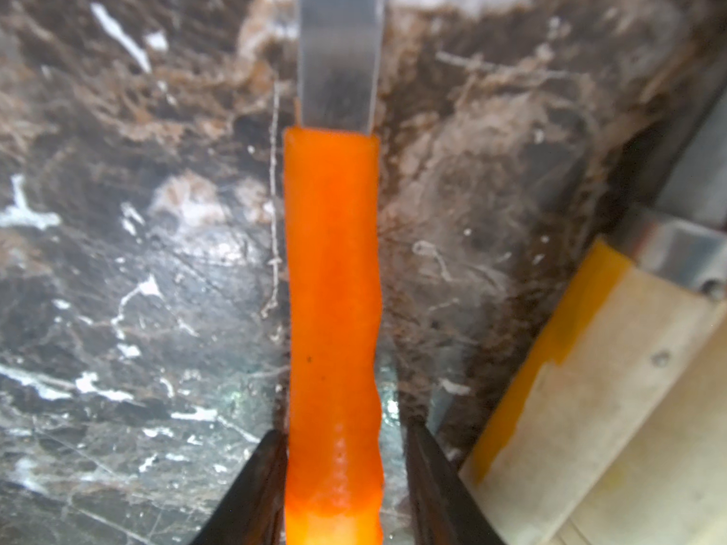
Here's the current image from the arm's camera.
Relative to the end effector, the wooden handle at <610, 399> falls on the right.
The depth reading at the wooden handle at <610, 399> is 2.3 inches.
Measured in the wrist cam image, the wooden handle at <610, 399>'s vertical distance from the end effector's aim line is 1.6 inches up.
